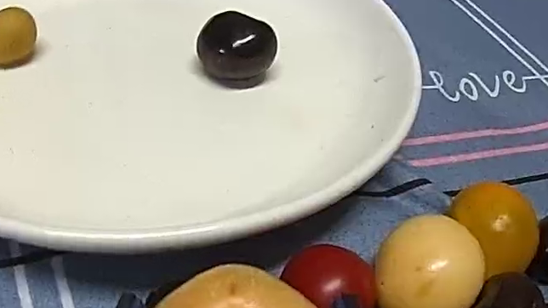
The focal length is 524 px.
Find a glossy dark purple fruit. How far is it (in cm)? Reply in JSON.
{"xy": [237, 47], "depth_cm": 22.3}
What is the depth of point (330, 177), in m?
0.18
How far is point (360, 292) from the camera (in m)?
0.15
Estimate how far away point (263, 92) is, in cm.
23.7
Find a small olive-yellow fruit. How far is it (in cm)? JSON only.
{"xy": [10, 37], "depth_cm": 22.0}
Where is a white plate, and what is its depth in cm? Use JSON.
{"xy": [143, 187], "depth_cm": 19.0}
